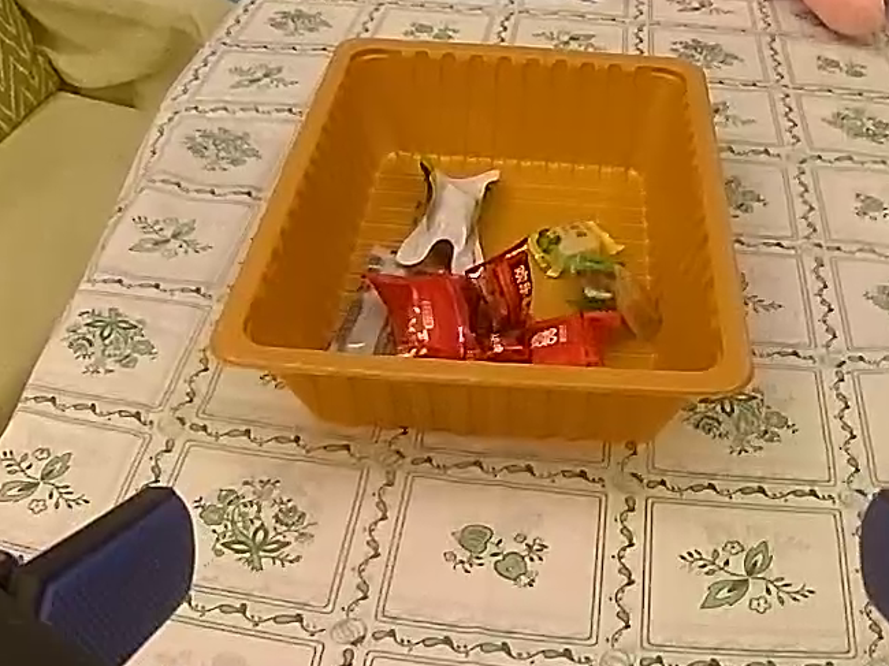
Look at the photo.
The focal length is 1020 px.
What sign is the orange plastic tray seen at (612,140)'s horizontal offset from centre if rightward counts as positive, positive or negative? Positive
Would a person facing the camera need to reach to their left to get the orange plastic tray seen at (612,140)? Yes
